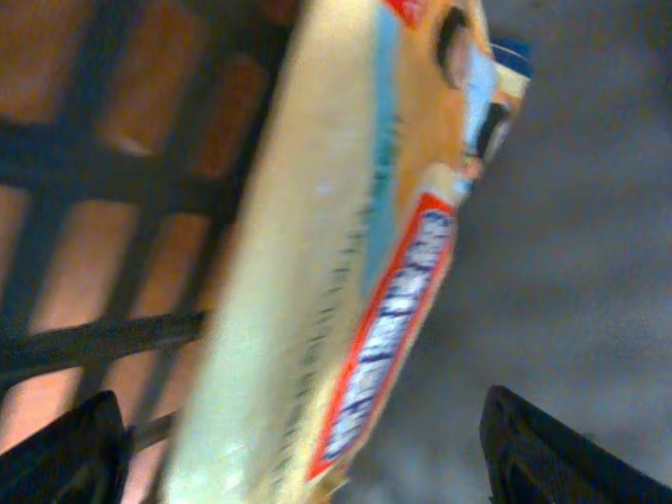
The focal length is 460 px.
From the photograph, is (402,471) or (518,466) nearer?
(518,466)

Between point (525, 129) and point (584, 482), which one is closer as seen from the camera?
point (584, 482)

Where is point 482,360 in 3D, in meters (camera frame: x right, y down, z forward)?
(0.061, 0.046, 0.196)

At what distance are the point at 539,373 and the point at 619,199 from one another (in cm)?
7.4

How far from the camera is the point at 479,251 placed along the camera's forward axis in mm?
197

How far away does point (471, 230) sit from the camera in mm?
199

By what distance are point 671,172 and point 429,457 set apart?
0.147 m

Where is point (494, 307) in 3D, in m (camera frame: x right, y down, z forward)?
(0.066, 0.023, 0.195)

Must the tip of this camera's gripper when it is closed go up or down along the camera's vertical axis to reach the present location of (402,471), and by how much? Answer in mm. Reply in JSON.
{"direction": "down", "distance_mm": 64}

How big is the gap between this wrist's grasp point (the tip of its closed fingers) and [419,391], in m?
0.121

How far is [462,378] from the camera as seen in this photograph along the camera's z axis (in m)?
0.198

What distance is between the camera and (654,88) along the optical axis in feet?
0.571

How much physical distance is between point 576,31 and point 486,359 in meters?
0.136

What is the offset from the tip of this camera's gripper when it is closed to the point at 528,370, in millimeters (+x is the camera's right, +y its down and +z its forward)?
(85, 14, 95)

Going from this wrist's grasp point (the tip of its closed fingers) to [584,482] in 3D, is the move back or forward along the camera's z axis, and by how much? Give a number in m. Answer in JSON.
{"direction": "back", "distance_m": 0.030}

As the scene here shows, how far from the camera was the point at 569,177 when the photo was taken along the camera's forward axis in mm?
186

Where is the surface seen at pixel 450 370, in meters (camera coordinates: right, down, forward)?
(0.049, 0.051, 0.200)

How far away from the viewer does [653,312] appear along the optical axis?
0.578 feet

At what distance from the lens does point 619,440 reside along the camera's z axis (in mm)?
179

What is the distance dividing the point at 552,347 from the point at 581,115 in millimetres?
92

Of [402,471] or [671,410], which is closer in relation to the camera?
[671,410]

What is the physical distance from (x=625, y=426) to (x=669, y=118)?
116mm

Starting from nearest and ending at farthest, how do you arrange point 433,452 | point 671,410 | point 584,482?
point 584,482
point 671,410
point 433,452

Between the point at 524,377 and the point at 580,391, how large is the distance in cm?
2.0

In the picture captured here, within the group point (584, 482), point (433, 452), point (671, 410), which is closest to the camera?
point (584, 482)

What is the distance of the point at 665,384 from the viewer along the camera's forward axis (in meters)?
0.175

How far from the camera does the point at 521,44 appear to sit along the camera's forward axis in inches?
7.52
